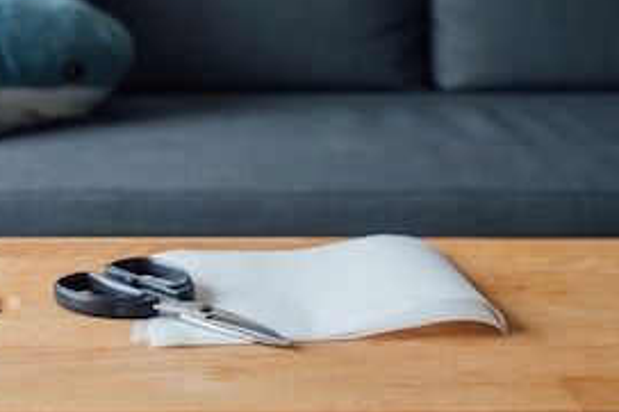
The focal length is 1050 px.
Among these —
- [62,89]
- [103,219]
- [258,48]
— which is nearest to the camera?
[103,219]

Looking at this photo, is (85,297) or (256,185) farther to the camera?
(256,185)

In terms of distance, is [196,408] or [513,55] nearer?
[196,408]

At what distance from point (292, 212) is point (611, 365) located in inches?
22.7

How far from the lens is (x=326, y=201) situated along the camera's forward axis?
3.70 feet

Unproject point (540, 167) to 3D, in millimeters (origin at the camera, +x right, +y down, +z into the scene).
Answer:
(264, -45, 1204)

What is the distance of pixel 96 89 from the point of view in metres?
1.44

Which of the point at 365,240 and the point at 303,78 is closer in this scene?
the point at 365,240

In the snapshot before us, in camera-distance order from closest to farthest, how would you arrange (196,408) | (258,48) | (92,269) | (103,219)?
(196,408), (92,269), (103,219), (258,48)

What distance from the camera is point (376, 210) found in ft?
3.69

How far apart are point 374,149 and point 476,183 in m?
0.16

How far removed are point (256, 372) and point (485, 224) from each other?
611mm

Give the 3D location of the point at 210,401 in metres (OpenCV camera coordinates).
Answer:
(-0.05, 0.10, 0.53)

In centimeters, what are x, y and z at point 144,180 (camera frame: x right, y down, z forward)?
(-18, -3, 115)

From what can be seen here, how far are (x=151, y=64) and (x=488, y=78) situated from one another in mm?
568

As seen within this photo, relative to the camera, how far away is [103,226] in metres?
1.12

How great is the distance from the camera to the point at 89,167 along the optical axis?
119 cm

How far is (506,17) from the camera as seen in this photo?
5.78 feet

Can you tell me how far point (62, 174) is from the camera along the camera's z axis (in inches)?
45.9

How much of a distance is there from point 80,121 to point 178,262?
0.77m

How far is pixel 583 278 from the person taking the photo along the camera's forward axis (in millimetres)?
744

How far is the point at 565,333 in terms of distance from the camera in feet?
2.10

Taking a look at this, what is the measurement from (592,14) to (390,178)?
0.76 meters
